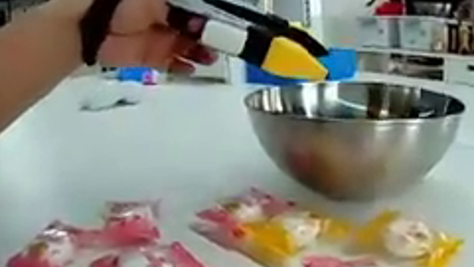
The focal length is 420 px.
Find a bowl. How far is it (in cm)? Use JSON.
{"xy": [348, 139], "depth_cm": 29.2}
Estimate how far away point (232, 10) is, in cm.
35.9
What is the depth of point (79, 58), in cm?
33.0
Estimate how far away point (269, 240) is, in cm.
28.9
